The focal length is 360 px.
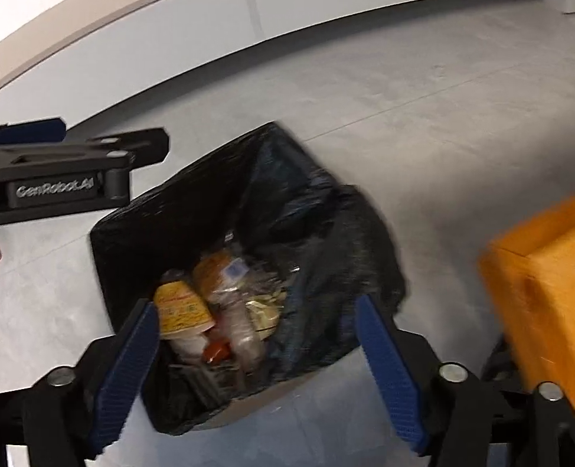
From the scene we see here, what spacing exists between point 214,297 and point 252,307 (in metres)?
0.06

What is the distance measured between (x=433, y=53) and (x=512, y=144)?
355 millimetres

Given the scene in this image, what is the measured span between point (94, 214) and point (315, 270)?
62.6 centimetres

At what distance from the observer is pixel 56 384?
6.7 centimetres

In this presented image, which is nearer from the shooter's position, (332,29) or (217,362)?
(217,362)

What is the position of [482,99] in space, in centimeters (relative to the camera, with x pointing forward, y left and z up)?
(76.9, -49.7, 32.4)

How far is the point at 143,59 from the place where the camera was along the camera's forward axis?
2.063ft

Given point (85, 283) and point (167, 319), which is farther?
point (85, 283)

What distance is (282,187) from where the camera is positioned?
1.720ft

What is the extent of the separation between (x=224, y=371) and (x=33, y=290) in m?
0.53

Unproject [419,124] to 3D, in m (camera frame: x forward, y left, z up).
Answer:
(0.757, -0.302, 0.240)

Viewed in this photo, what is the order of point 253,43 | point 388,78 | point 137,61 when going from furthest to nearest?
point 388,78
point 253,43
point 137,61

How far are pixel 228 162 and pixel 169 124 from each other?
424 mm

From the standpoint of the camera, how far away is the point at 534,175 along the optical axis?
660 mm

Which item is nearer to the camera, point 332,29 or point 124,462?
point 124,462

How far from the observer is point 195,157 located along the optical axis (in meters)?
0.80

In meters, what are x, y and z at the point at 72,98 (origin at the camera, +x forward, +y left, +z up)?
(0.624, 0.446, 0.279)

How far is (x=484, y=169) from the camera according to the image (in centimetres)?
68.3

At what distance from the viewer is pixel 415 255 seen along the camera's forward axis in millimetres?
627

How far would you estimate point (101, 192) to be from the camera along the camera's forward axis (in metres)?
0.12

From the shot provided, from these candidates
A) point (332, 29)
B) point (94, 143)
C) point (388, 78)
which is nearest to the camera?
point (94, 143)

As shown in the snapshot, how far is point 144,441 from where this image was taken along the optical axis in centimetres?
52.9

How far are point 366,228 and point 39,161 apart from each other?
12.27 inches
